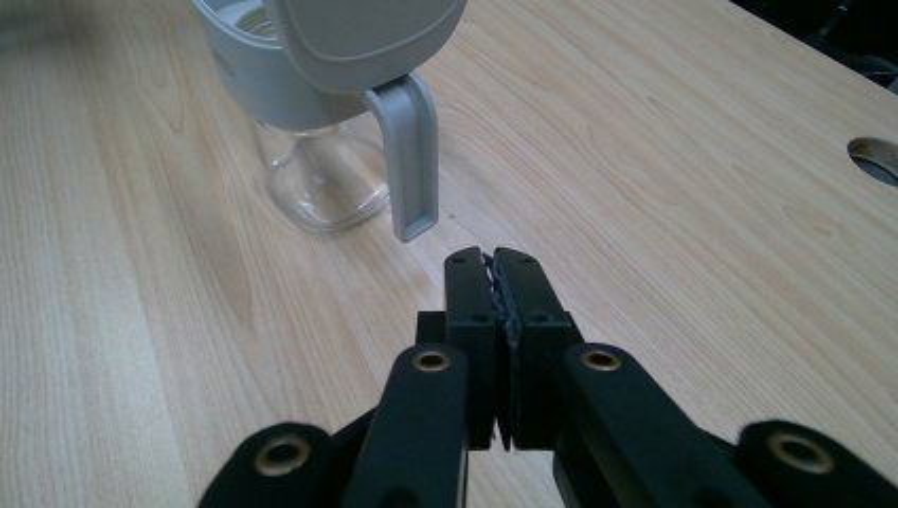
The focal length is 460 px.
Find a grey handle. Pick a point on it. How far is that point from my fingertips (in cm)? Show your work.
Where the fingertips would meet: at (484, 289), depth ≈ 11.2 cm
Grey handle: at (397, 100), depth ≈ 16.9 cm
Ahead = object depth - fingertip depth = 16.9 - 11.2 = 5.7 cm
Right of the fingertips ≈ -2.7 cm
Down from the fingertips ≈ -6.5 cm
Total distance = sqrt(ahead^2 + right^2 + down^2) = sqrt(5.7^2 + (-2.7)^2 + (-6.5)^2) = 9.1 cm
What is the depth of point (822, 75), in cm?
36.0
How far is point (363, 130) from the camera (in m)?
0.287
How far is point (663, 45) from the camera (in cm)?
36.9
